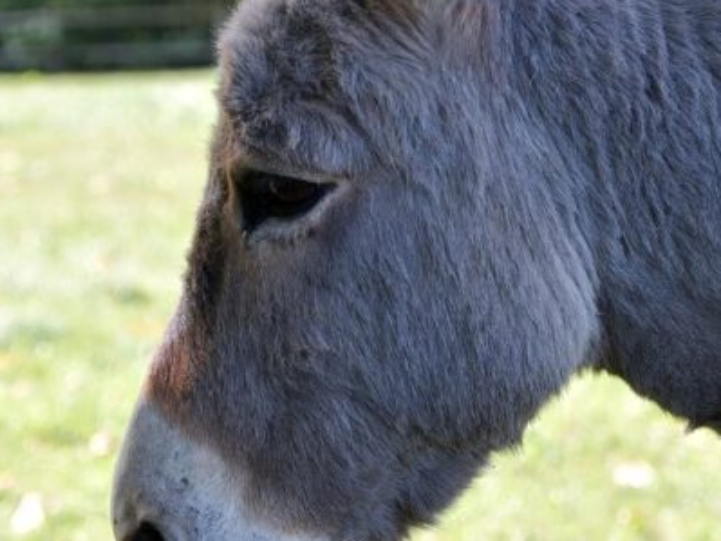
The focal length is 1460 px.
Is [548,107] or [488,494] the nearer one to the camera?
[548,107]

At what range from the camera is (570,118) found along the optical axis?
91.6 inches

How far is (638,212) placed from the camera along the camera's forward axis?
91.3 inches

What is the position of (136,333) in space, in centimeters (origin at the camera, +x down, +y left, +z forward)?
(33, 116, 774)

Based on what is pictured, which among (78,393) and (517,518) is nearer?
(517,518)

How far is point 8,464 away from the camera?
5.98 meters

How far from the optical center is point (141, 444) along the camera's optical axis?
2.42 m

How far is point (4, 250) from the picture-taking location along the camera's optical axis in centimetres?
958

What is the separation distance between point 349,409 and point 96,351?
5282 millimetres

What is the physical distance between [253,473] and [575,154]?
0.72m

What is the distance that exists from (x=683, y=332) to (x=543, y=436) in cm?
375

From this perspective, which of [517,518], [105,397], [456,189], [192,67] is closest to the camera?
[456,189]

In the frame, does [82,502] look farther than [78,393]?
No

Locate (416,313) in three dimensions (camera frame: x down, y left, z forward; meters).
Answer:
(0.07, -0.09, 2.29)

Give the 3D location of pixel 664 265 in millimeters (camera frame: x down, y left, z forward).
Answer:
(-8, -486, 2317)

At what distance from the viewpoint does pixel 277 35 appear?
2.36m

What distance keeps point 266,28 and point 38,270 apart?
685 cm

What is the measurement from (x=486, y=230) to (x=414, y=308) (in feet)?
0.54

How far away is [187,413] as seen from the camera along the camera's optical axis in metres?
2.39

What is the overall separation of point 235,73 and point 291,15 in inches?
5.2

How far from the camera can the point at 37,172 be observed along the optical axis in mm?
12468

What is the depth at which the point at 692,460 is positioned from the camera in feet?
18.7

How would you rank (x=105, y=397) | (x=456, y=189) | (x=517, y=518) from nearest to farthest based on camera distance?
1. (x=456, y=189)
2. (x=517, y=518)
3. (x=105, y=397)
